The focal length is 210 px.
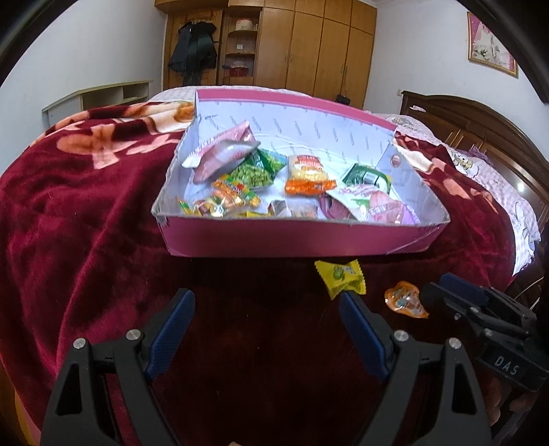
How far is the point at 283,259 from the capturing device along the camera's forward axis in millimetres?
174

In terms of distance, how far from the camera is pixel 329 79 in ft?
7.229

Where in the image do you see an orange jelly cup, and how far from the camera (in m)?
(405,303), 0.148 m

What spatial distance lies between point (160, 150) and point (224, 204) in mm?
153

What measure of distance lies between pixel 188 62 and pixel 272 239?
10.808 ft

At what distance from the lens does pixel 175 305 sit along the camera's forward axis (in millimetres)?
90

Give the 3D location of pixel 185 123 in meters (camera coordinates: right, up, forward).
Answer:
(-0.197, 0.274, 0.443)

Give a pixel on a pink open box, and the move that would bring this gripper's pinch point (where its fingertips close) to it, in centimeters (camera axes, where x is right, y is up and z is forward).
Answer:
[292, 240], offset (1.9, 3.0, 1.7)

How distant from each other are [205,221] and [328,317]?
4.41 inches

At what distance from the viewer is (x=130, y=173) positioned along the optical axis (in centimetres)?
19.5

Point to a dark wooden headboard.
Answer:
[481, 126]

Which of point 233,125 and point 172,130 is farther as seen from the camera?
point 172,130

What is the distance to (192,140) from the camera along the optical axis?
21.0 centimetres

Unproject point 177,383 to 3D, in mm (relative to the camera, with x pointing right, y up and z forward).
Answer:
(-53, -91, 96)

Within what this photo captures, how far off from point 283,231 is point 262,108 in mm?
169

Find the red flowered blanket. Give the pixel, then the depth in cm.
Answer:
(86, 223), 14.0 cm

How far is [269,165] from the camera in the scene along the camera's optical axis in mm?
206

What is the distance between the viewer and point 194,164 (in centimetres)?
16.6

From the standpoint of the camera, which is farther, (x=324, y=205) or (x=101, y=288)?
(x=324, y=205)

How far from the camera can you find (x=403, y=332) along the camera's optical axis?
67 millimetres

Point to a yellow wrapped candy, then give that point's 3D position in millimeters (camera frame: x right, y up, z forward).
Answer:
(340,280), at (60, -37, 157)
